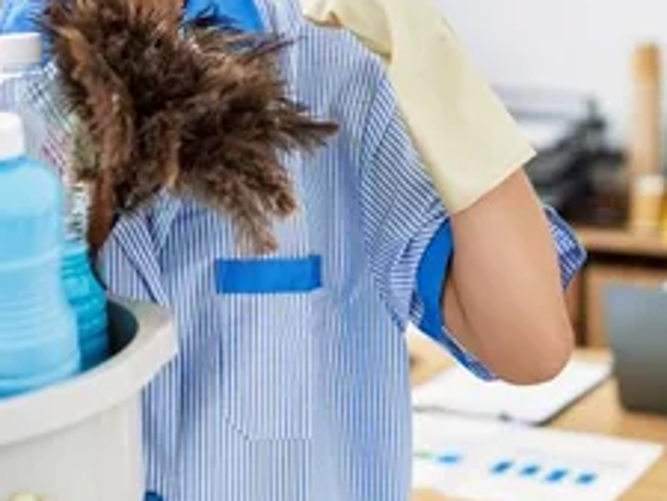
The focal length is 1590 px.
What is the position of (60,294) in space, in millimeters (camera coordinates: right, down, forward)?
(-139, 23, 806)

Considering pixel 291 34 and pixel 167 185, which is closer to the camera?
pixel 167 185

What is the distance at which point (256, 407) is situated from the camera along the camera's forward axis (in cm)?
104

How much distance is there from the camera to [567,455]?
1.93 m

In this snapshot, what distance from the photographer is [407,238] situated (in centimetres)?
107

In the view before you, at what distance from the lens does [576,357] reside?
7.78 feet

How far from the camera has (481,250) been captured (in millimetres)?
1031

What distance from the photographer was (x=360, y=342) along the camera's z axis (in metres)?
1.12

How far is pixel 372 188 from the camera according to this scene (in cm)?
109

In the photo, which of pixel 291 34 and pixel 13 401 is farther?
pixel 291 34

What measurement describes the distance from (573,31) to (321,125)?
8.61 ft

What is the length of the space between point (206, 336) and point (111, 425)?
224 mm

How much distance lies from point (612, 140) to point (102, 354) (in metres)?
2.71

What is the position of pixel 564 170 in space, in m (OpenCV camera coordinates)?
(0.47, -0.16, 3.27)

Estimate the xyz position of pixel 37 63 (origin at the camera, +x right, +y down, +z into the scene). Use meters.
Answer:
(-0.17, -0.11, 0.90)

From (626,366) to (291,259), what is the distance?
1086 millimetres

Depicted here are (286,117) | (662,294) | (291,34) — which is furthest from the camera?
(662,294)

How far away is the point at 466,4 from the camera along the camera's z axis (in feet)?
11.7

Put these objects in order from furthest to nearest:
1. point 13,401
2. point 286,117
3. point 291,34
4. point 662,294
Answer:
point 662,294 > point 291,34 > point 286,117 > point 13,401

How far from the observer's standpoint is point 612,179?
134 inches

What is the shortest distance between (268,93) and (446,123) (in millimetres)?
164

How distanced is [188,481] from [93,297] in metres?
0.22

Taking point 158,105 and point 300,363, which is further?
point 300,363
